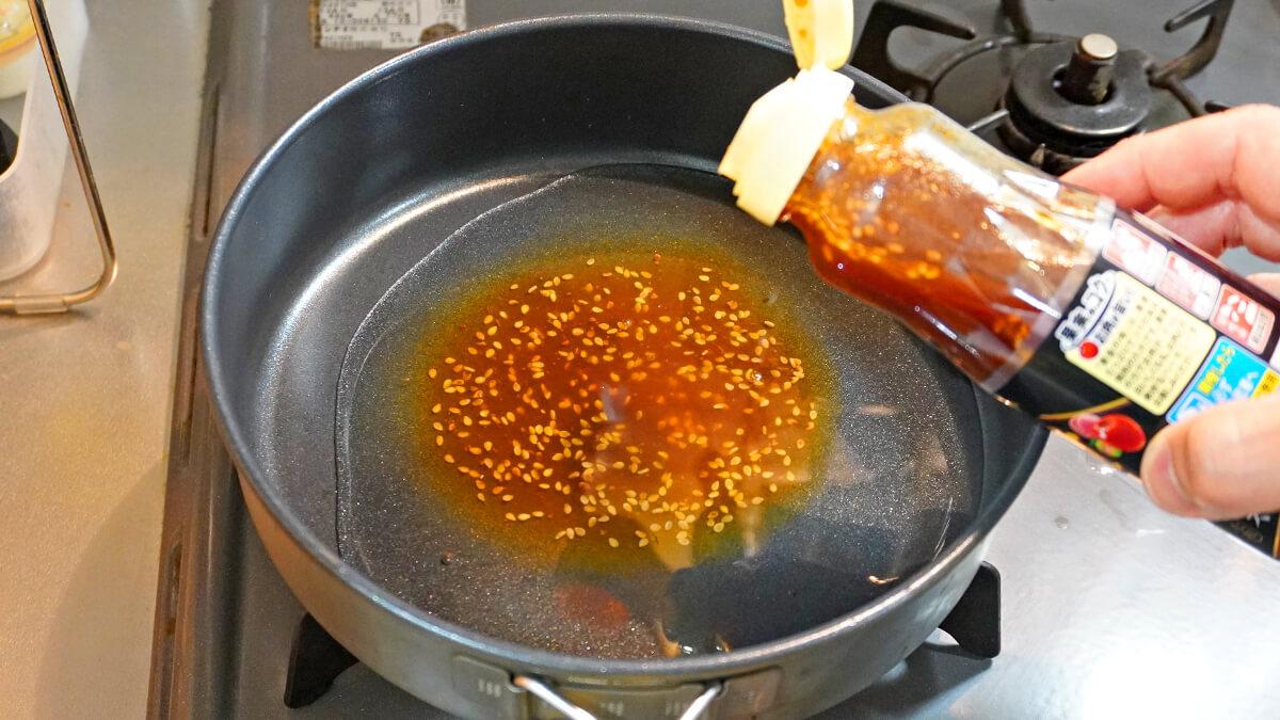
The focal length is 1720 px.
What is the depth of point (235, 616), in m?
0.524
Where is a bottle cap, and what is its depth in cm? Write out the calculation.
Location: (782, 140)
Edge pixels: (738, 206), (828, 70)
Apparent size = √((828 − 738)² + (206 − 70)²) = 163 px
Actual size ≈ 4.3 cm
Depth = focal length × actual size / apparent size = 1720 × 4.3 / 163 = 45.4 cm
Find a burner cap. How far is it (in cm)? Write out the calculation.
Location: (1074, 101)
Edge pixels: (1004, 140), (1144, 61)
Apparent size = √((1144 − 1004)² + (140 − 61)²) = 161 px
Actual size ≈ 5.8 cm
Depth = focal length × actual size / apparent size = 1720 × 5.8 / 161 = 62.0 cm
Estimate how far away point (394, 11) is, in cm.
68.8
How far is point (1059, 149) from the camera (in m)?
0.615
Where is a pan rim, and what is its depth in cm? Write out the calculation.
Location: (467, 635)
Edge pixels: (243, 179), (838, 635)
Apparent size = √((838 − 243)² + (635 − 179)²) = 750 px
Actual size ≈ 20.1 cm
Depth = focal length × actual size / apparent size = 1720 × 20.1 / 750 = 46.1 cm
